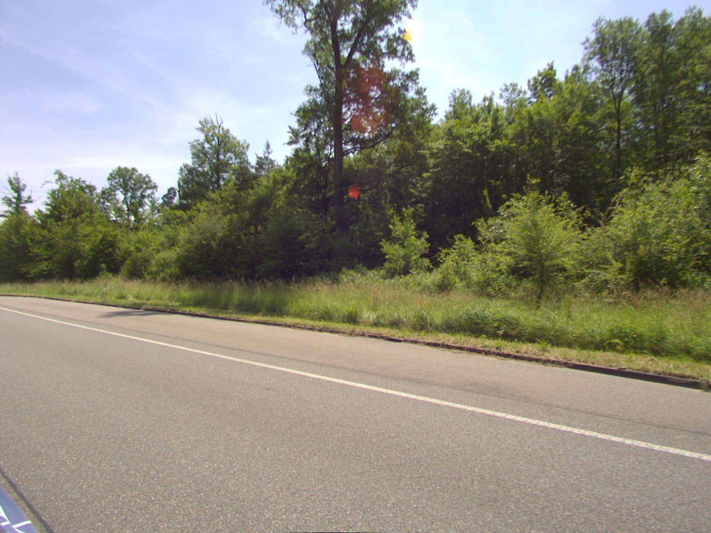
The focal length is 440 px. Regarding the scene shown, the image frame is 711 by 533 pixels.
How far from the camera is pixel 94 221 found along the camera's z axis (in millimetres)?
46219

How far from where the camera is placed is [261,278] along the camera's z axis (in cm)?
2328

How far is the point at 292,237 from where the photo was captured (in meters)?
23.4

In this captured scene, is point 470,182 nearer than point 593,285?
No

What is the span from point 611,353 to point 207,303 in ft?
53.2

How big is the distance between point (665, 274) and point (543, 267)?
4.56 metres

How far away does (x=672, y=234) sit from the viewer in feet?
41.3

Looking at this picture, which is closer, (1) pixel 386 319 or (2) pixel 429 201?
(1) pixel 386 319

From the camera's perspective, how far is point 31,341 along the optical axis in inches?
385

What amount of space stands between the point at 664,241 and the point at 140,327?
587 inches

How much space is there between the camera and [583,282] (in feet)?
46.6

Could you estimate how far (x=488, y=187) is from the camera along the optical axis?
2668cm

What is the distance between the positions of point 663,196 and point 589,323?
9.02 metres

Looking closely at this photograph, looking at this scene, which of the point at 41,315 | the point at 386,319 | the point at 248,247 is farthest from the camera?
the point at 248,247

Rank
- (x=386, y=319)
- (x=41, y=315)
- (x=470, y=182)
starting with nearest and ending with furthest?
(x=386, y=319) < (x=41, y=315) < (x=470, y=182)

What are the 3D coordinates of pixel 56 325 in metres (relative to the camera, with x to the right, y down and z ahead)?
(-8.95, 1.72, 12.90)

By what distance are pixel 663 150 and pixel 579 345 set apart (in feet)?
58.2

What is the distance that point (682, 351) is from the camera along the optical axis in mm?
8477

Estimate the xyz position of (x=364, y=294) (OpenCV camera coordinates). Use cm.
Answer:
(33, 103, 1701)

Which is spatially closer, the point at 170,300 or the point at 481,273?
the point at 481,273

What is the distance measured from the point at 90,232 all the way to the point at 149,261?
15832 millimetres

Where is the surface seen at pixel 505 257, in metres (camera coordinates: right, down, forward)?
(6.07, -0.35, 18.24)

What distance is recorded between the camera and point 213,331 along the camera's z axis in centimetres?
1102
